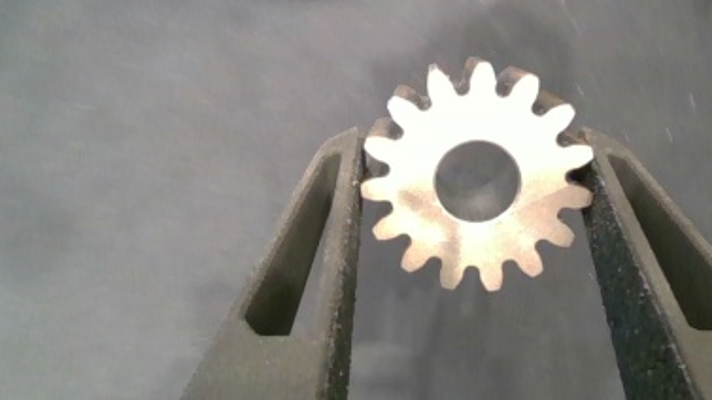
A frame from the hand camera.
- Which is closer to where the photo was taken from, point x=518, y=97 or point x=40, y=187?
- Point x=518, y=97.
- Give me the range from the camera to point x=556, y=363. (Unit: cm) No need to be exact. Don't use digits.
- Twenty centimetres.
- I want to know how far point x=289, y=259 is from the camera. (Unit: cm) No need to be exact. Don't use digits.
- Nine centimetres.
- Please report the distance between the lens and point x=197, y=210. (Unit: cm) No need to be exact. Don't use digits.
- Twenty-two centimetres.
- How far is point x=261, y=150 from me, looking through this camera? (Unit: cm) No need to be exact. Don't use digits.
- Twenty-one centimetres.
- How far apart are point x=197, y=210 and point x=518, y=97 in real space, point to point? (Unit: cm) No need to be exact. Don't use digits.
- Fourteen centimetres.
- Tell me the distance between point x=40, y=187 and point x=289, y=259. (Unit: cm) No need to be exact. Don't use digits.
- Seventeen centimetres.
